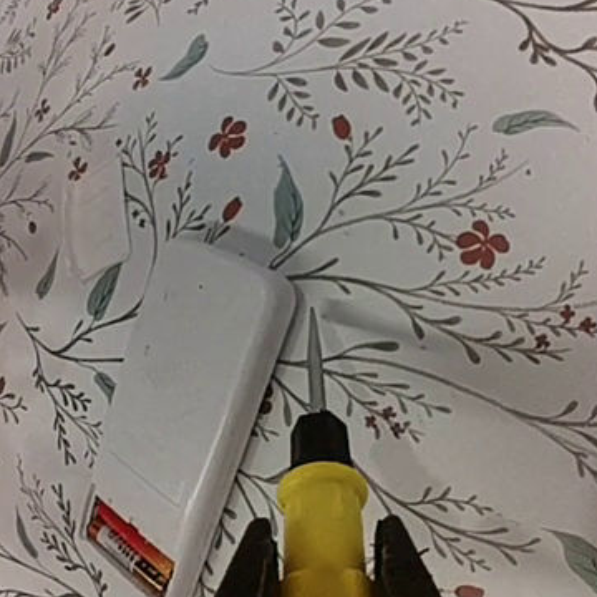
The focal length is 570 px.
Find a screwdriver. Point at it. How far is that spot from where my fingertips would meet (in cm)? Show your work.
Where the fingertips would meet: pixel (327, 540), depth ≈ 9.3 cm
Screwdriver: pixel (325, 589), depth ≈ 6.9 cm
Ahead = object depth - fingertip depth = 6.9 - 9.3 = -2.4 cm
Right of the fingertips ≈ 0.0 cm
Down from the fingertips ≈ -0.5 cm
Distance = √(ahead² + right² + down²) = √((-2.4)² + 0.0² + (-0.5)²) = 2.5 cm
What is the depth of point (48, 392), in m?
0.236
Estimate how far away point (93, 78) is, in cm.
26.3
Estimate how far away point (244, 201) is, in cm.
19.9
